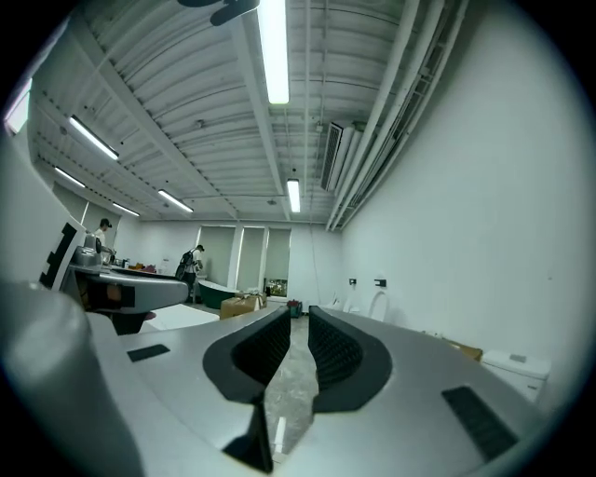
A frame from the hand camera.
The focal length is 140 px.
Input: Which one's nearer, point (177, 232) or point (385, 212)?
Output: Point (385, 212)
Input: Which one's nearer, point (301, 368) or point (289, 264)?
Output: Point (301, 368)
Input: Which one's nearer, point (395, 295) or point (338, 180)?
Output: Point (395, 295)
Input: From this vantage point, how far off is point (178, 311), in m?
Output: 1.17 metres
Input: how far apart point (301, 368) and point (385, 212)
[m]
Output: 2.21 metres
